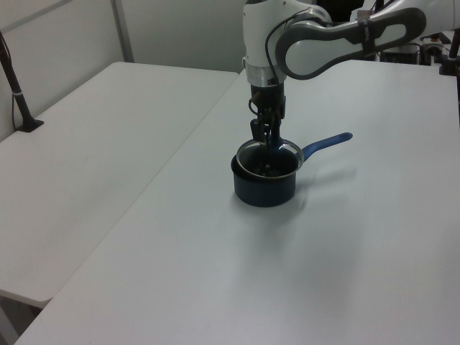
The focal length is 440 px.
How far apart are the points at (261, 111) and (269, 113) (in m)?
0.027
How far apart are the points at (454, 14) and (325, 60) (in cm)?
22.8
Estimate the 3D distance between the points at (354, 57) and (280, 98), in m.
0.218
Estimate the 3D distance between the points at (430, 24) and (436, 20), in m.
0.012
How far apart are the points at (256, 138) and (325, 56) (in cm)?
28.4
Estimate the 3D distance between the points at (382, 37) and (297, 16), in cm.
17.1
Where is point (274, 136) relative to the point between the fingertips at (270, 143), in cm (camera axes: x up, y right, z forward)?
1.9, 1.2, 1.7
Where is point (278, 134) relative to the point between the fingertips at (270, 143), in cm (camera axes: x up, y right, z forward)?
2.4, 2.0, 0.7
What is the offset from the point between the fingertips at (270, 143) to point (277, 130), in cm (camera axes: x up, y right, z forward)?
3.2, 1.8, 0.1
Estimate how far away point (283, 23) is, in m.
0.860
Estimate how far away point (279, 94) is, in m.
0.958
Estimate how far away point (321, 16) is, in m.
0.834
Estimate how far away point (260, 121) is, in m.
0.980
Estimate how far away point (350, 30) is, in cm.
75.6
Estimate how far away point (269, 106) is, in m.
0.965
